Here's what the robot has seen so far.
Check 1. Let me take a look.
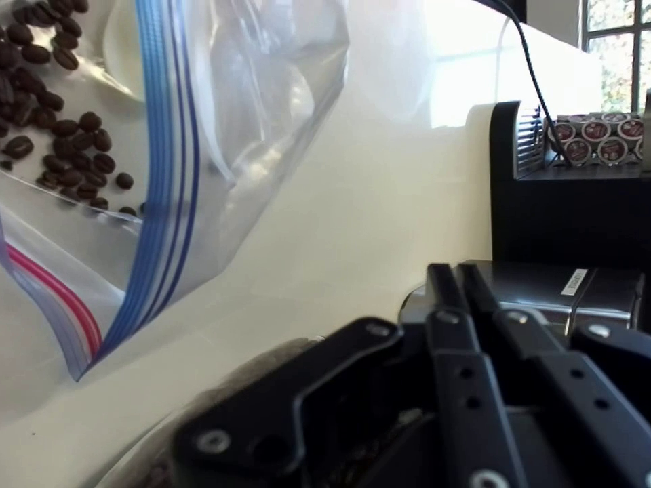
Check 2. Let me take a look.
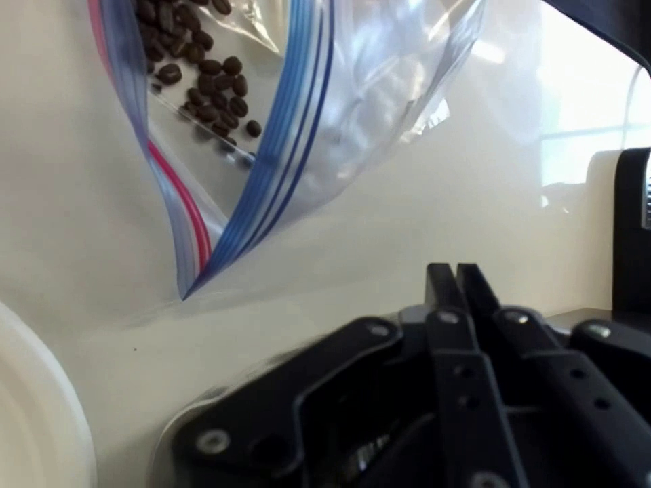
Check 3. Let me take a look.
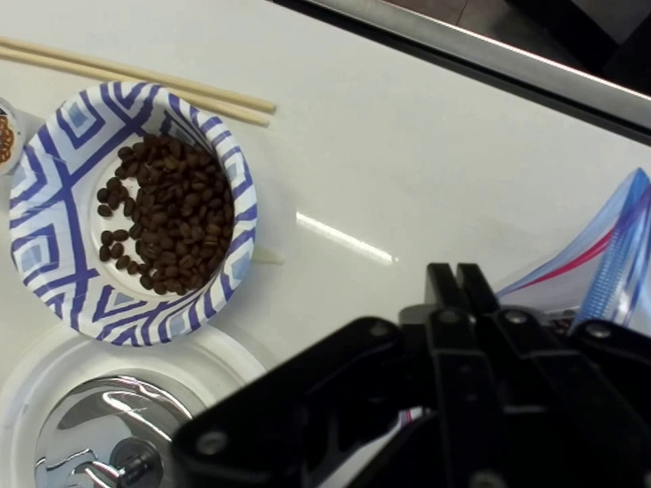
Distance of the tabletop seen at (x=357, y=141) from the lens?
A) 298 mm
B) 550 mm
A
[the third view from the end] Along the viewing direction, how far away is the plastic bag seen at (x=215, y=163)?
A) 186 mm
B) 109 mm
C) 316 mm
A
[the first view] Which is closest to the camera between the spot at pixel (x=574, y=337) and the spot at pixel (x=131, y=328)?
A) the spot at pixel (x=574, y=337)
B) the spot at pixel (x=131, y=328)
A
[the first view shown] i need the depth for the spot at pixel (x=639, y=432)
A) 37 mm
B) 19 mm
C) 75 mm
C
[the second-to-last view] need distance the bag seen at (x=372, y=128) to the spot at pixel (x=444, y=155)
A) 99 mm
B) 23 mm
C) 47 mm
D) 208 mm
D
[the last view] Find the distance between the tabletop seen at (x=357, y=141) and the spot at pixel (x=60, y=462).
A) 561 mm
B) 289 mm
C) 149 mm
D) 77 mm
B
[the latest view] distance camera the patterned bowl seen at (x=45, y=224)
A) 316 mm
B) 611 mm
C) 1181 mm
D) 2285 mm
A
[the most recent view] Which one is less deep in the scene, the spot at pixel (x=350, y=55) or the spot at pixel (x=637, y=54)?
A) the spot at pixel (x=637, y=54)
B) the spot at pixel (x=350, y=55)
B
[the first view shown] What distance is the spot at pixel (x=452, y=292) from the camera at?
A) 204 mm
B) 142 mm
B
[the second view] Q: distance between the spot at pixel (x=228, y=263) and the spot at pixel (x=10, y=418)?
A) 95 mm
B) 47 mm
A
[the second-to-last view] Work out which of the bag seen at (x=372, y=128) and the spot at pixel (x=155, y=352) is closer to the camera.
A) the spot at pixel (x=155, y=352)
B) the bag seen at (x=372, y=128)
B
